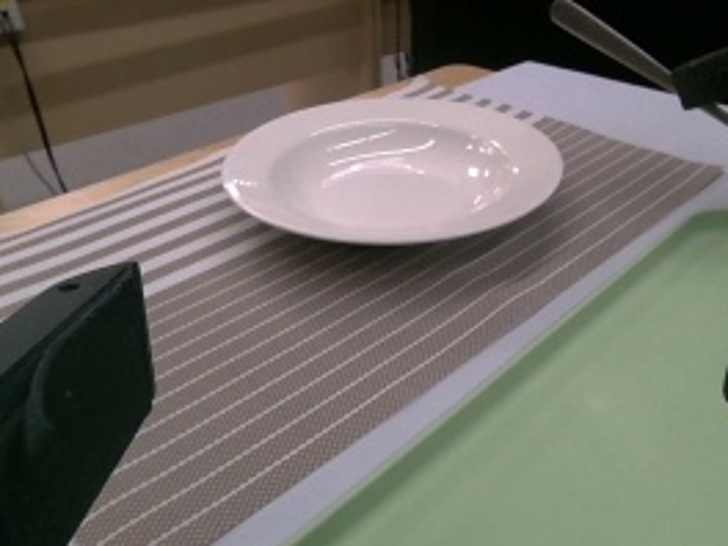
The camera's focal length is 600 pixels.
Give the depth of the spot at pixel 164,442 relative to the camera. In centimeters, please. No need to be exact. 24 centimeters
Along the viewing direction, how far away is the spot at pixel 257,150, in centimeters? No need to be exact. 40 centimeters
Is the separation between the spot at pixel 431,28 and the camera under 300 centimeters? yes
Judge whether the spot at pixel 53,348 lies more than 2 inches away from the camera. yes
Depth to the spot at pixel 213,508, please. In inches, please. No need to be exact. 9 inches
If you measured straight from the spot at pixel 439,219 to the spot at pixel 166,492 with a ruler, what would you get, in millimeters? 219 millimeters
